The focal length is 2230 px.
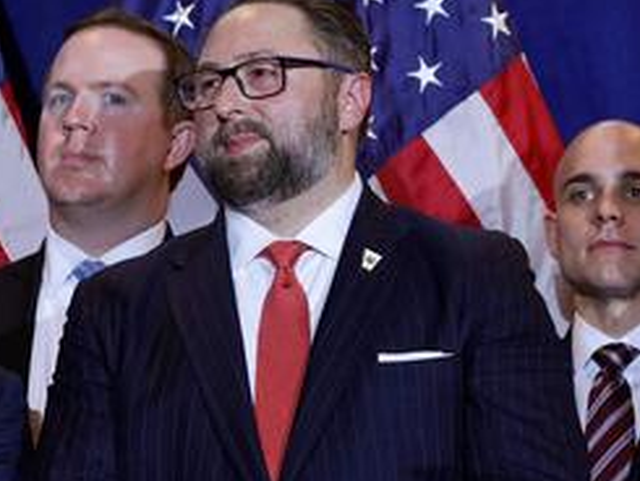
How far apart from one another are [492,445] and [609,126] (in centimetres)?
143

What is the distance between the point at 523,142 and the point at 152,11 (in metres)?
0.81

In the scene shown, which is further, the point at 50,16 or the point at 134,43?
the point at 50,16

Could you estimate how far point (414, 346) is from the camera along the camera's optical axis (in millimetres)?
2976

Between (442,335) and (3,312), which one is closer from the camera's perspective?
(442,335)

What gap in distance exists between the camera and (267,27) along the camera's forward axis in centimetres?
319

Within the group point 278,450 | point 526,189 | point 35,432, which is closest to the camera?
point 278,450

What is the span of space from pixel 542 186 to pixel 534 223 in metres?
0.09

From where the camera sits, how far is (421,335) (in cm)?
299

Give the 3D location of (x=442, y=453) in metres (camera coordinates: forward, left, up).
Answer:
(2.93, -0.16, -0.28)

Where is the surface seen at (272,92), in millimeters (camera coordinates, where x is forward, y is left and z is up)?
(3145, 65, 206)

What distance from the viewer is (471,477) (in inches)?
117

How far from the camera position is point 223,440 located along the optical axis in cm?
292

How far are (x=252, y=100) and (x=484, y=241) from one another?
0.38 meters

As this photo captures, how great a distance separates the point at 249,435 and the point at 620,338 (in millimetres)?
1306

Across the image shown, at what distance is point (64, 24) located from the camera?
16.6 ft

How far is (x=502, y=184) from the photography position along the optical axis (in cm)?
462

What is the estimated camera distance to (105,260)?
4.06 meters

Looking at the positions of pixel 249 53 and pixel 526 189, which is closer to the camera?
pixel 249 53

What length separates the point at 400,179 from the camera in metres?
4.58

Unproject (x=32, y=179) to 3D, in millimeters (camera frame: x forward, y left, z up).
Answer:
(4634, 588, 125)

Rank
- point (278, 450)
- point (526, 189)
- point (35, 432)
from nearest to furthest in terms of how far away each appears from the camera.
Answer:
point (278, 450) → point (35, 432) → point (526, 189)

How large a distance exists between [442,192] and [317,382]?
1.71 meters
